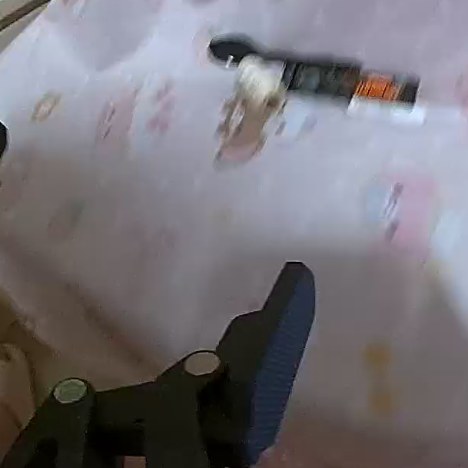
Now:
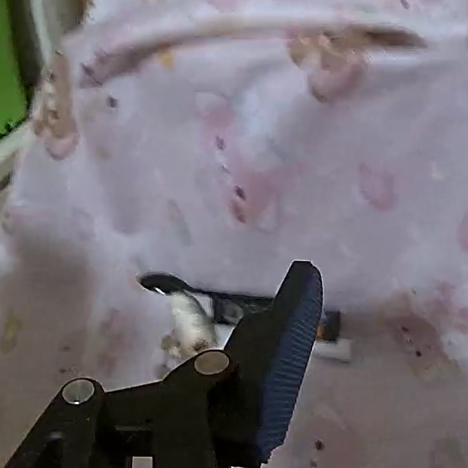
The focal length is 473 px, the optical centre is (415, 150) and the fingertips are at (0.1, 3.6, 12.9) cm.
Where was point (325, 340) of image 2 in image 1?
[403, 104]
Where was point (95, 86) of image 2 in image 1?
out of view
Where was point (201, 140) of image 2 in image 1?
out of view
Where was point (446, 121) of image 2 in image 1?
out of view
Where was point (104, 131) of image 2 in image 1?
out of view
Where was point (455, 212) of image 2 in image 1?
out of view
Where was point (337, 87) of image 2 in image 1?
out of view
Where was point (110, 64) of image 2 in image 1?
out of view
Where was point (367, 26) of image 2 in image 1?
out of view
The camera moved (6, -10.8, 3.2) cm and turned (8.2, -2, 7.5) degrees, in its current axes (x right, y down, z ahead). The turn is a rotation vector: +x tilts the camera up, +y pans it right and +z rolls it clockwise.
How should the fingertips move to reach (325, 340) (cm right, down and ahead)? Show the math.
Same point in image 1: (403, 104)
Lens distortion: too large to triangulate
Depth ≈ 28.8 cm
Right of the camera ≈ -6.0 cm
Down from the camera ≈ 12.5 cm
From the fingertips = (right, down, depth) - fingertips = (-6.0, 12.5, 28.8) - (0.1, 3.6, 12.9) = (-6.1, 8.9, 15.9) cm
Between the fingers? no
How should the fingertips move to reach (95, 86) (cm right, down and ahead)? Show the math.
Same point in image 1: out of view, so can't triangulate
Depth ≈ 25.3 cm
Right of the camera ≈ -20.7 cm
Down from the camera ≈ -4.1 cm
From the fingertips = (right, down, depth) - fingertips = (-20.7, -4.1, 25.3) - (0.1, 3.6, 12.9) = (-20.8, -7.7, 12.4) cm
Between the fingers? no
